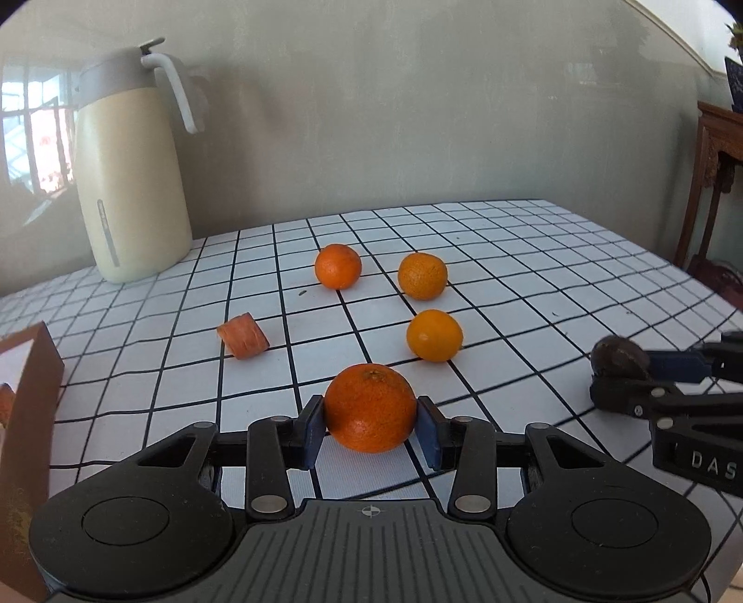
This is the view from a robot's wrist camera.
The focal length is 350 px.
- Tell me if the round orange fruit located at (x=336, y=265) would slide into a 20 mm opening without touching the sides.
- No
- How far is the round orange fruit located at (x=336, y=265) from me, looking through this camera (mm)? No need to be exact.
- I'd estimate 278 mm.
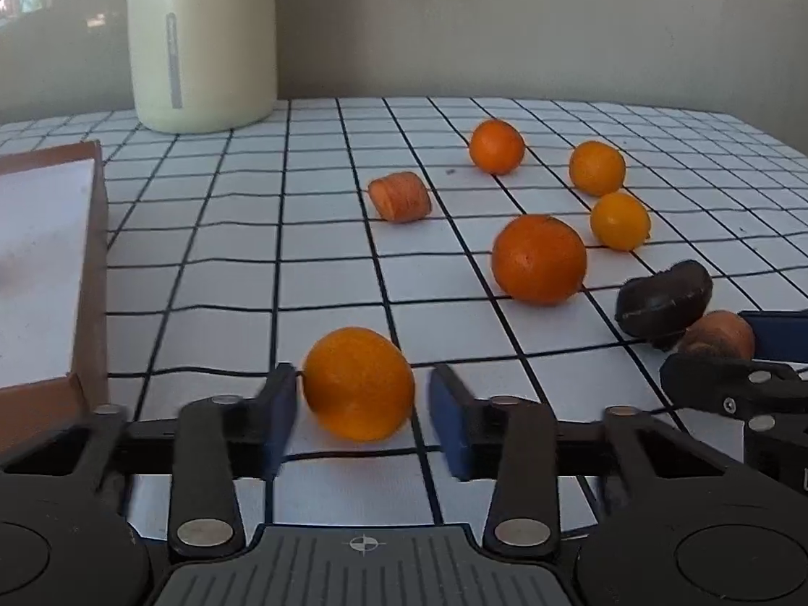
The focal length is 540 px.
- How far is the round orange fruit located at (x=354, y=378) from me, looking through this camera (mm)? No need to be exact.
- I'd estimate 152 mm.
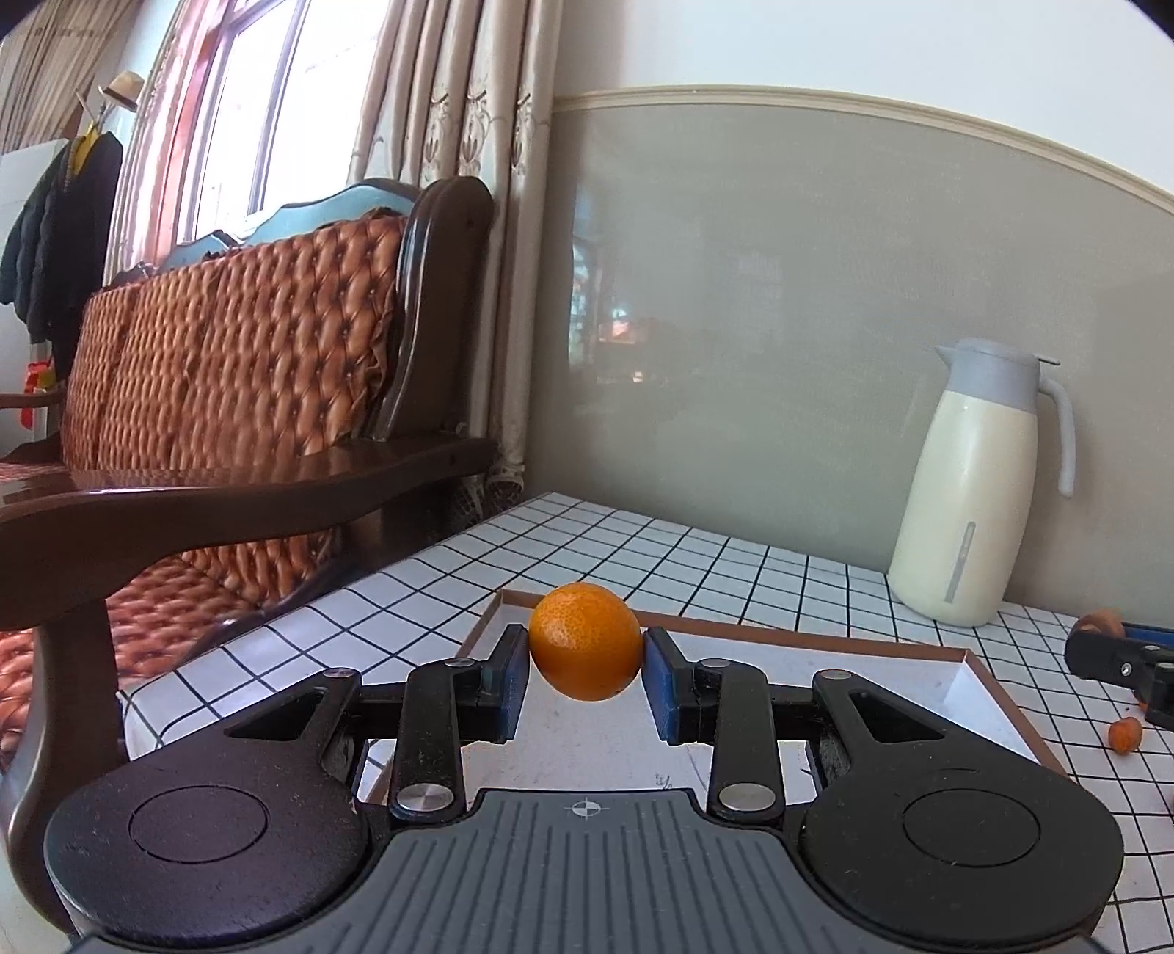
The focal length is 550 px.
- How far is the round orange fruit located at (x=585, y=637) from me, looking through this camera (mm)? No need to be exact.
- I'd estimate 133 mm.
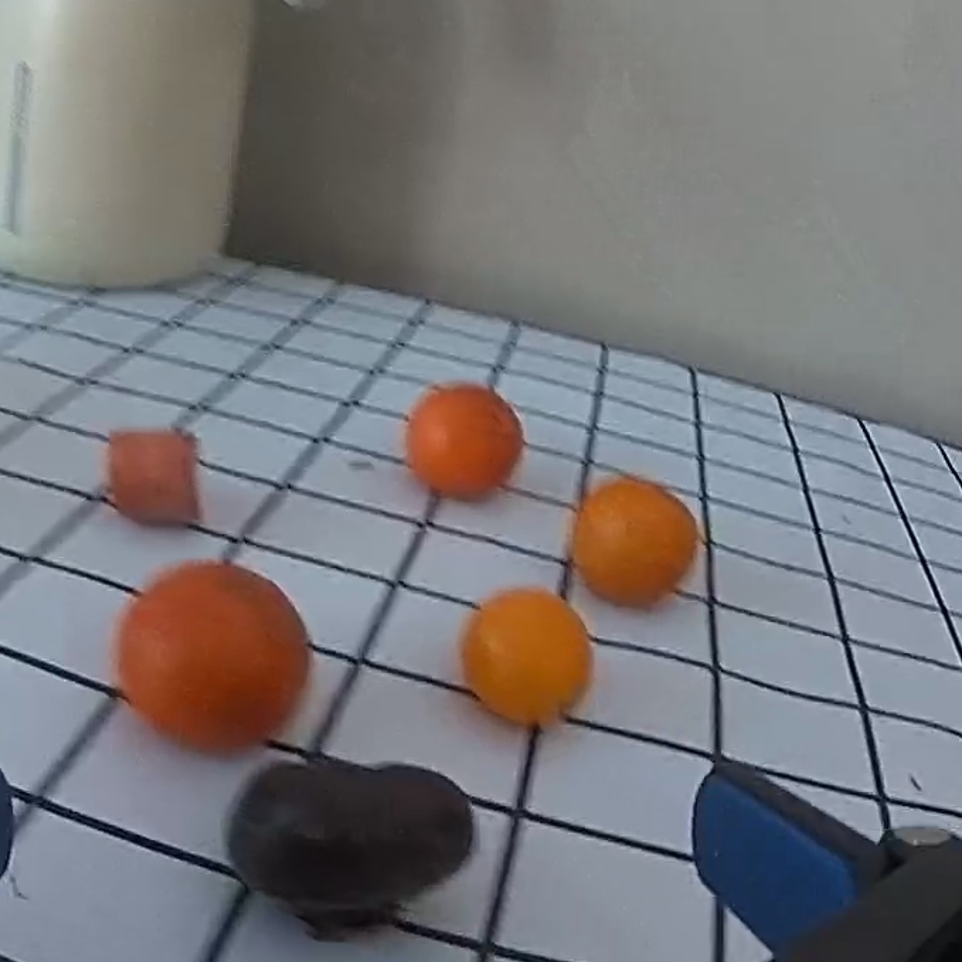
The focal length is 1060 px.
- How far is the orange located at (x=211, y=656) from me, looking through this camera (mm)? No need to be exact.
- I'd estimate 218 mm.
